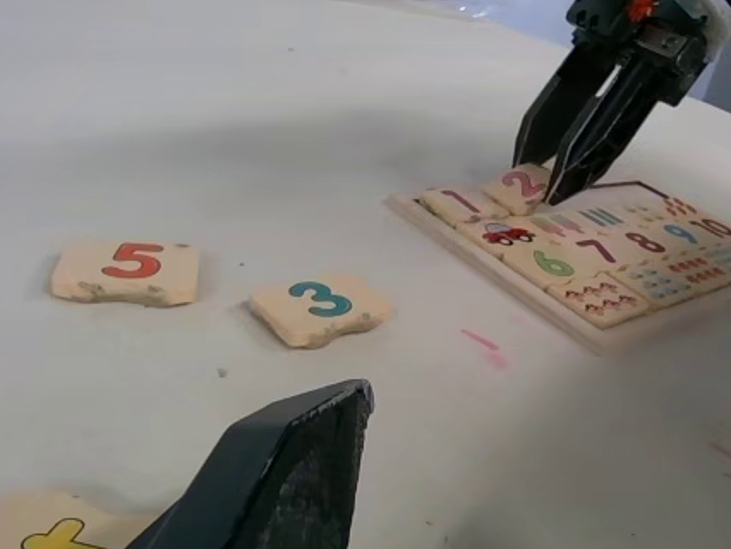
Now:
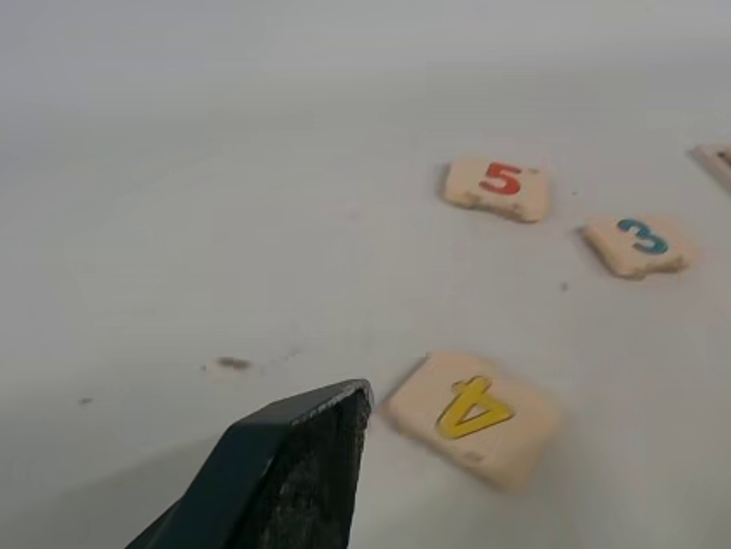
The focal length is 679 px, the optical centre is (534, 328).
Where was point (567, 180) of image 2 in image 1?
[230, 251]
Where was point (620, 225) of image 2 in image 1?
[292, 291]
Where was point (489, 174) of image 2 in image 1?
[118, 257]
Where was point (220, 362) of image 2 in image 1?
out of view
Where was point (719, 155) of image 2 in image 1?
[415, 201]
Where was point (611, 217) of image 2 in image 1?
[284, 283]
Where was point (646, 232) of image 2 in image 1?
[324, 293]
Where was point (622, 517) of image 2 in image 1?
out of view
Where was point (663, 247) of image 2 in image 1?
[346, 307]
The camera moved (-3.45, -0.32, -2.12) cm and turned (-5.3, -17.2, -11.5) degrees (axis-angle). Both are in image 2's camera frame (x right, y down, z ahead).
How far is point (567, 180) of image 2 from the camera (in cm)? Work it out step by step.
Match in image 1: (230, 251)
Lens distortion: small
With the camera's turn undone = (230, 251) rotated by (5.3, 17.2, 11.5) degrees = (473, 159)
Parallax in x = 473 - 567 = -94 px
Pixels from centre = 473 - 534 = -61 px
Depth = (focal length * move right - pixels from centre * move ahead) / parallax = (679 * (-3.45) - (-61) * (-2.12)) / (-94) = (-2342.55 - 129.32) / (-94) = -2471.87 / (-94) = 26.3 cm
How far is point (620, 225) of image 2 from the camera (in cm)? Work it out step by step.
Match in image 1: (292, 291)
Lens distortion: small
With the camera's turn undone = (292, 291) rotated by (5.3, 17.2, 11.5) degrees = (520, 206)
Parallax in x = 520 - 620 = -100 px
Pixels from centre = 520 - 534 = -14 px
Depth = (focal length * move right - pixels from centre * move ahead) / parallax = (679 * (-3.45) - (-14) * (-2.12)) / (-100) = (-2342.55 - 29.68) / (-100) = -2372.23 / (-100) = 23.7 cm
